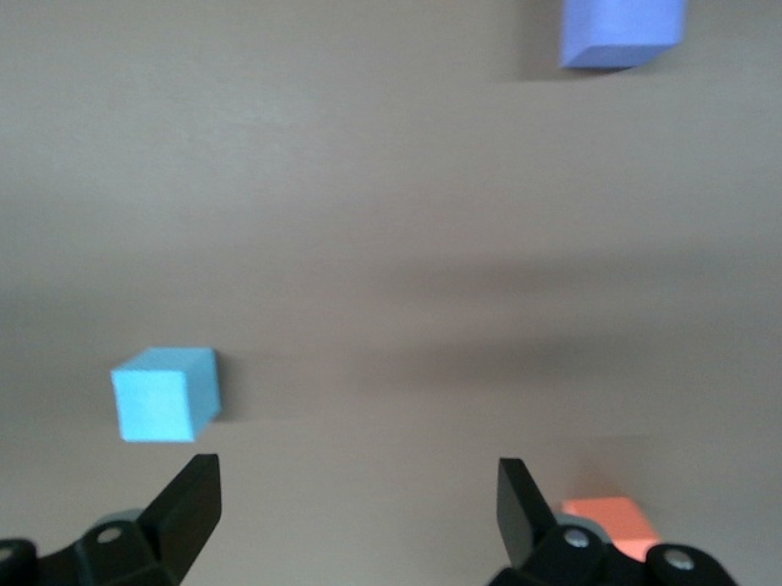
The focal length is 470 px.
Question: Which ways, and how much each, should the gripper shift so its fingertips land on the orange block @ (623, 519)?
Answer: right: 0.224 metres, down: 0.177 metres and forward: 0.246 metres

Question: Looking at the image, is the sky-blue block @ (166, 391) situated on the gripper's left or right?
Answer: left

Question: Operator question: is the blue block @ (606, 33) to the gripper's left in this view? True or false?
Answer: false

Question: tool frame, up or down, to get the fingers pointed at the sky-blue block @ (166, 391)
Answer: down

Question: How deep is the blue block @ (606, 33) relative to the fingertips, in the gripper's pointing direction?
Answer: roughly 0.171 metres

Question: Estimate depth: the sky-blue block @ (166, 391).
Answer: roughly 0.381 metres

